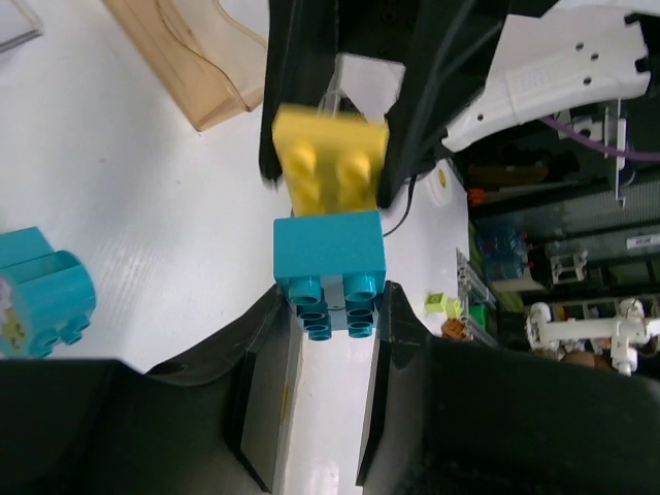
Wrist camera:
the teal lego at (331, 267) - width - 3 cm.
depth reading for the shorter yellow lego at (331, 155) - 12 cm.
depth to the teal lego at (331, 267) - 12 cm.
